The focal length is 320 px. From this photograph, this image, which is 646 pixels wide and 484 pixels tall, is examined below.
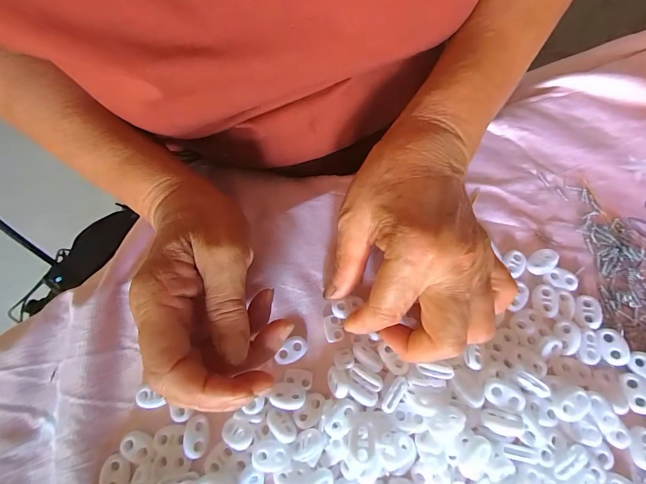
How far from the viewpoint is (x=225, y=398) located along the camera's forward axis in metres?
0.152

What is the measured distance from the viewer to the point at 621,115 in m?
0.273

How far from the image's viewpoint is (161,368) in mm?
145

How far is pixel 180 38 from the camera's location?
0.523ft

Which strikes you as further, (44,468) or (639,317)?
(639,317)

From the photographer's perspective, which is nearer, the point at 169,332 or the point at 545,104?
the point at 169,332

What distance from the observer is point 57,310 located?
0.228 m

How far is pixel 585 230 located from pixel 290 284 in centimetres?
22.6

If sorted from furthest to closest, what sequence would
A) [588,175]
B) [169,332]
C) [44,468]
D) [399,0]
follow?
[588,175], [44,468], [399,0], [169,332]

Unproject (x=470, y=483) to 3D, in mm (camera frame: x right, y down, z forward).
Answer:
(84, 138, 183)

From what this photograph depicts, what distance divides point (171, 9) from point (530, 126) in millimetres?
274

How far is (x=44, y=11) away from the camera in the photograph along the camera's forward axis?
0.453ft

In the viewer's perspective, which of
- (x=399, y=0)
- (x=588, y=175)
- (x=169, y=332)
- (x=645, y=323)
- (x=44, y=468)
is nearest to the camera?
(x=169, y=332)

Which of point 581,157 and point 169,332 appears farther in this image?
point 581,157

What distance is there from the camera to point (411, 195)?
172mm

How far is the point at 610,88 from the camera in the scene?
0.931 feet

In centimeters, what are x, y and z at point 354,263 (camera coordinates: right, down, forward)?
(2.0, 1.4, 20.4)

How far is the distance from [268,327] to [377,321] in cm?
6.4

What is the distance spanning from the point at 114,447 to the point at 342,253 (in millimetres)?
184

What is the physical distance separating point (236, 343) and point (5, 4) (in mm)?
179

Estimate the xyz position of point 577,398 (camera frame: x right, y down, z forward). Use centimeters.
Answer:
(14.8, 9.1, 18.6)

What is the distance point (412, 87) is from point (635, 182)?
0.194 meters

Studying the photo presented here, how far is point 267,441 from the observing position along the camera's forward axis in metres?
0.189
